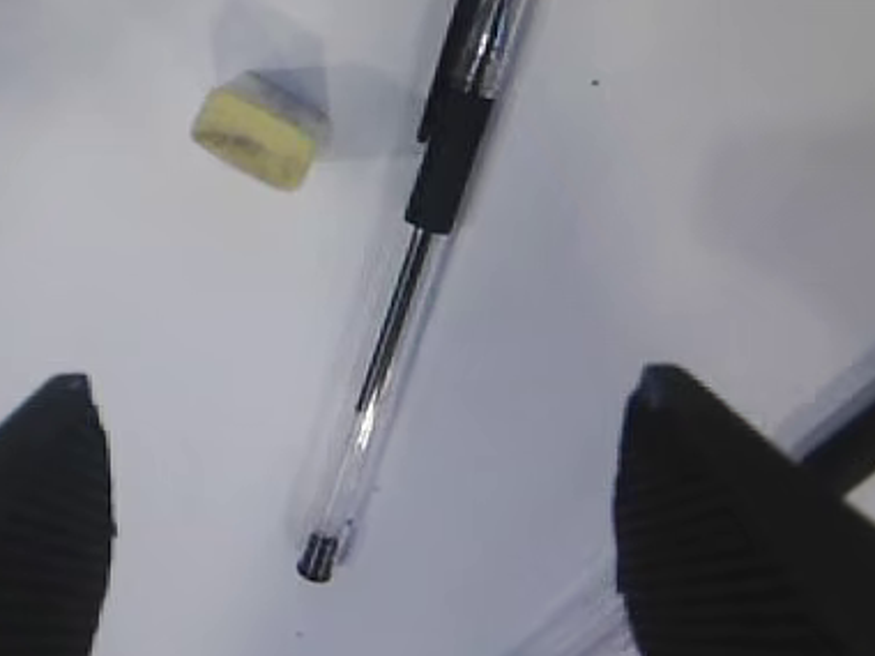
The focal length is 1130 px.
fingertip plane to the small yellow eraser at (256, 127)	9.2 cm
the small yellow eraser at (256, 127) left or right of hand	Left
